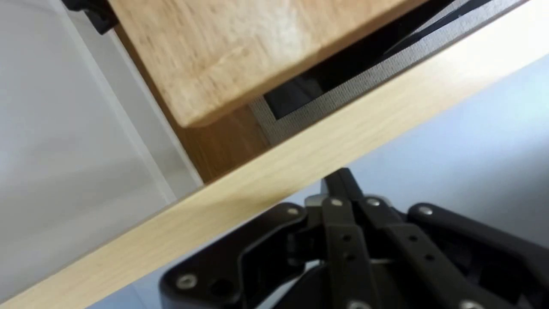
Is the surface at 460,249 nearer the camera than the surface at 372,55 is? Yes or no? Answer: yes
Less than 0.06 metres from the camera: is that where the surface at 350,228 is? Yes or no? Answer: no
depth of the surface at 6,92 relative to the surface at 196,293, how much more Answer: The surface at 6,92 sits 0.399 metres further back.
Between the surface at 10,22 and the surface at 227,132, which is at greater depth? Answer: I think the surface at 227,132.
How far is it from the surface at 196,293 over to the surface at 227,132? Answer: ~0.749 metres
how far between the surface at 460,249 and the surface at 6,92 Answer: Around 0.618 metres.
